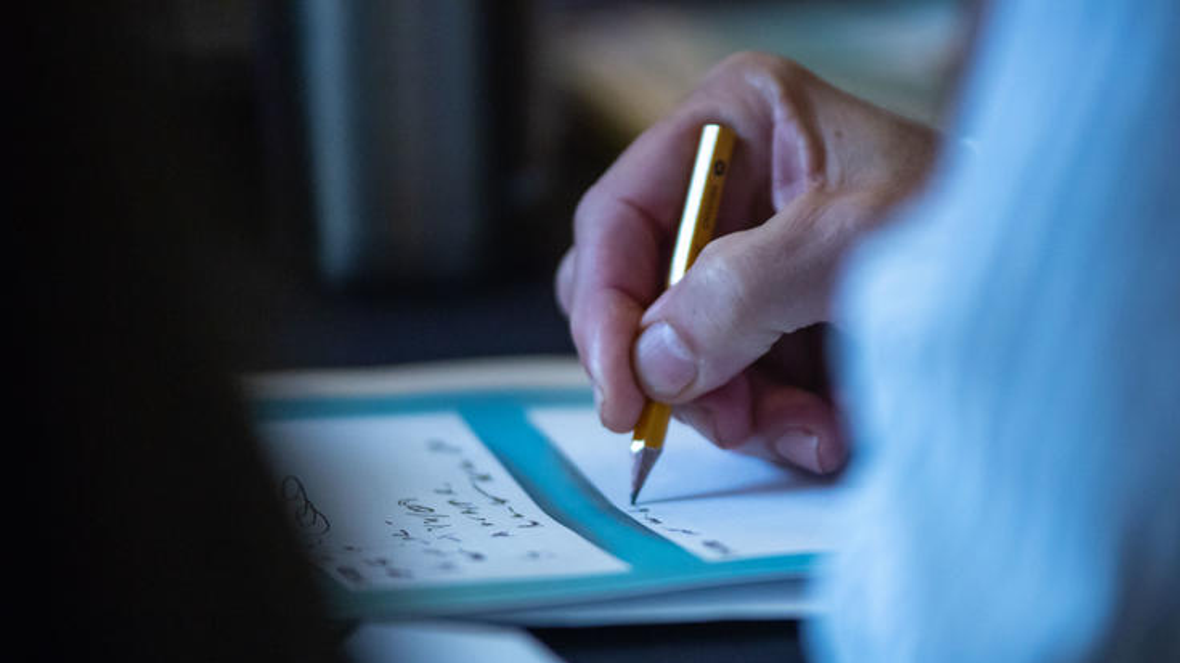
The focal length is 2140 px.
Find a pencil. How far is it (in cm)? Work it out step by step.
Position in the image: (679, 262)
Endpoints: (631, 503), (718, 124)
Span in the image = √((718 − 631)² + (503 − 124)²) = 389 px
Actual span ≈ 8.7 cm
Depth = focal length × actual span ÷ span in the image = 2140 × 8.7 ÷ 389 = 47.9 cm
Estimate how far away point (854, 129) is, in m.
0.489
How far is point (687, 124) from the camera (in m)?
0.510
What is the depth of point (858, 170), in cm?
48.0
